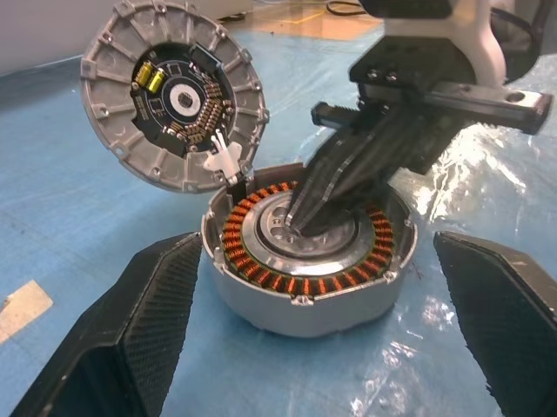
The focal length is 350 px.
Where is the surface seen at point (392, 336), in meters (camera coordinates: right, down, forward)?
(0.047, 0.053, 0.142)

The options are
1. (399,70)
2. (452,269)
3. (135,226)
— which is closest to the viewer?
(452,269)

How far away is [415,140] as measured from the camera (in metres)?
0.149

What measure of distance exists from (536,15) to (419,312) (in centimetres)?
14.3

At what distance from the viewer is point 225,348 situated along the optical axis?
0.140 metres

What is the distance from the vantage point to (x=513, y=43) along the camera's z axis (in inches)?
6.03

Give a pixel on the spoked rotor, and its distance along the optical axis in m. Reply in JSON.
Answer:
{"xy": [174, 95], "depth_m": 0.161}

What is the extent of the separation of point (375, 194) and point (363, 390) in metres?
0.078

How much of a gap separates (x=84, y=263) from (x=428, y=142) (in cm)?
18.4

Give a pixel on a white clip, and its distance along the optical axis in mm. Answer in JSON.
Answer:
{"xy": [224, 156], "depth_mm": 170}

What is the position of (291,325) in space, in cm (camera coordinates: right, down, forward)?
(0.4, 4.3, 12.6)

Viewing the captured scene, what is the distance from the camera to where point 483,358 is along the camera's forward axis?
0.256 ft

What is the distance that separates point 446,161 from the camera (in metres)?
0.253

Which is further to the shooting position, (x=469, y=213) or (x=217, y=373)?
(x=469, y=213)

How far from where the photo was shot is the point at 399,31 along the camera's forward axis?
155mm

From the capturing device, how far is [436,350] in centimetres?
13.6

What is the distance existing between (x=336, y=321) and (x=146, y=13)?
154mm

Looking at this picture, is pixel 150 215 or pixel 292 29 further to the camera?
pixel 292 29

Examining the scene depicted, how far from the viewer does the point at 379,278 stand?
131 mm
